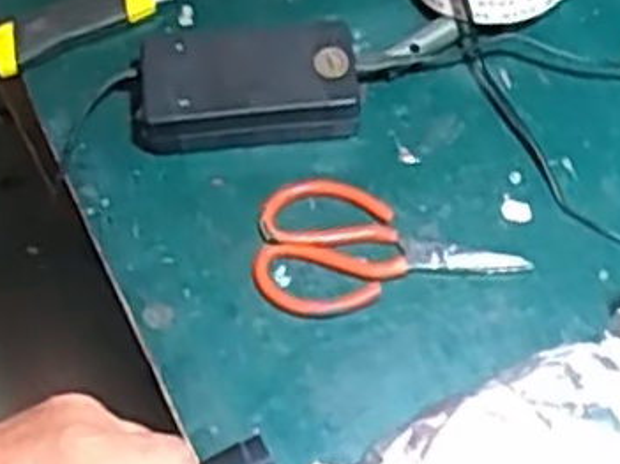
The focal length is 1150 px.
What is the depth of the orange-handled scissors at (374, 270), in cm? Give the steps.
Edges: (251, 264), (532, 264)
Physical size parallel to the image plane ≈ 19.2 cm
Size in the image = 532 − 251 = 281 px
Depth = focal length × physical size ÷ size in the image = 1150 × 19.2 ÷ 281 = 78.6 cm
